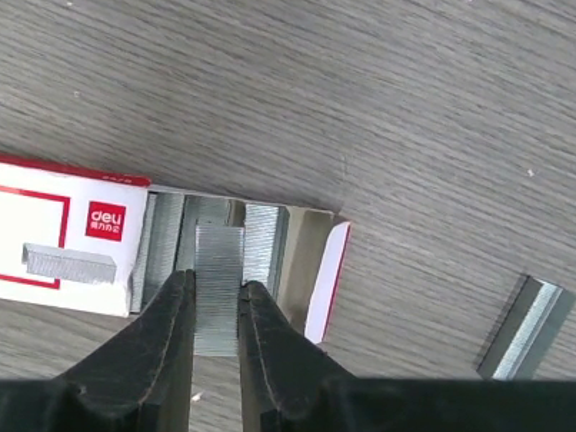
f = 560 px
| distance between the surface at (x=562, y=20) and the surface at (x=272, y=365) | 13.3 centimeters |
| distance between the surface at (x=483, y=261) and the surface at (x=379, y=243) | 3.3 centimeters |
| distance between the surface at (x=196, y=291) and the surface at (x=7, y=248) | 5.4 centimeters |
| nearest pick (the surface at (x=7, y=248), the surface at (x=379, y=243)) | the surface at (x=7, y=248) |
| range to the surface at (x=335, y=186) | 16.6 centimeters |
| the surface at (x=272, y=365) depth value | 8.8 centimeters |
